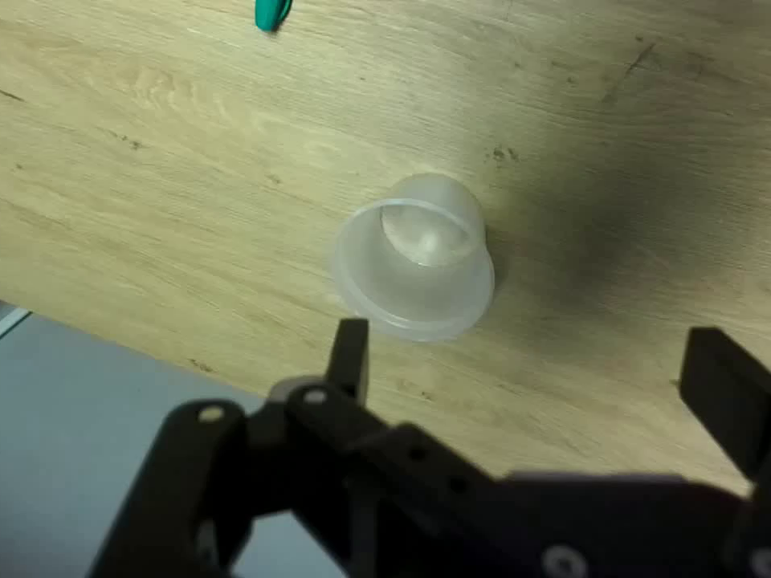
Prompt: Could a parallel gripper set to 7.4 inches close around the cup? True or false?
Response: true

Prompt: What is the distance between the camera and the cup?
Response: Estimated at 18.3 inches.

